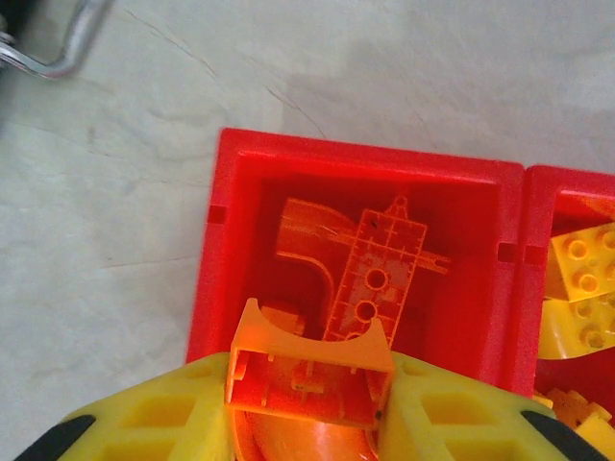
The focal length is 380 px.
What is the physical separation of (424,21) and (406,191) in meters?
0.13

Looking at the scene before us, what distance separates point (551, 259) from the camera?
182 millimetres

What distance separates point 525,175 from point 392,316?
8.3 cm

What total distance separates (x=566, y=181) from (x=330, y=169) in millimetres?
90

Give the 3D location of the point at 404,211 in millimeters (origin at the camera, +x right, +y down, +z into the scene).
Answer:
(49, -10, 183)

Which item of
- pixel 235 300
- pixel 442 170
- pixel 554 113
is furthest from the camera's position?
pixel 554 113

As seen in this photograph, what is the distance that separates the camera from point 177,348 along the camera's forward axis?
0.740ft

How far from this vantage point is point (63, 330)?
0.23 m

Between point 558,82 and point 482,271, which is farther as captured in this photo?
point 558,82

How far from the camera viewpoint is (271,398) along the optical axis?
0.246 ft

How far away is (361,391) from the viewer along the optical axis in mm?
78

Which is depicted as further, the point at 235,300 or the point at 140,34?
the point at 140,34

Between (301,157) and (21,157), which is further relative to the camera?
(21,157)

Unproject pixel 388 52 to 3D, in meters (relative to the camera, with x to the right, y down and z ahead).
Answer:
(0.053, -0.109, 0.227)

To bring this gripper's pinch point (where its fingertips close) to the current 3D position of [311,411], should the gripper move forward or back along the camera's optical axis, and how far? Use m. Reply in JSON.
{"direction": "back", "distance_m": 0.019}

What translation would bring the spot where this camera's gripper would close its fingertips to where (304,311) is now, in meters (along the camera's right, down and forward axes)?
(0.000, 0.010, 0.123)

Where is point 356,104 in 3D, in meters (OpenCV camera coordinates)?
(0.033, -0.077, 0.226)

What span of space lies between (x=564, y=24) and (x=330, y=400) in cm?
26.3

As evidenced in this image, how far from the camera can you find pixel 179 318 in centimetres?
22.6

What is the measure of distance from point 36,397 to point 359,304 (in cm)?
20.7

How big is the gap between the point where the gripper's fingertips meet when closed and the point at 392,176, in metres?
0.09

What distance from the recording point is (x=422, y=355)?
208mm

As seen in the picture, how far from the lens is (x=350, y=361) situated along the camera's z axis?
0.07 m

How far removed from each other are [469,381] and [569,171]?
11.0 centimetres

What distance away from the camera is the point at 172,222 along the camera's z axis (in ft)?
0.75

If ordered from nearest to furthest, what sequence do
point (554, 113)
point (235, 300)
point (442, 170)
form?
point (442, 170), point (235, 300), point (554, 113)

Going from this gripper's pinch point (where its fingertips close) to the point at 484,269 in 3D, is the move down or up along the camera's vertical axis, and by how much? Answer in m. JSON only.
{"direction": "up", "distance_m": 0.020}
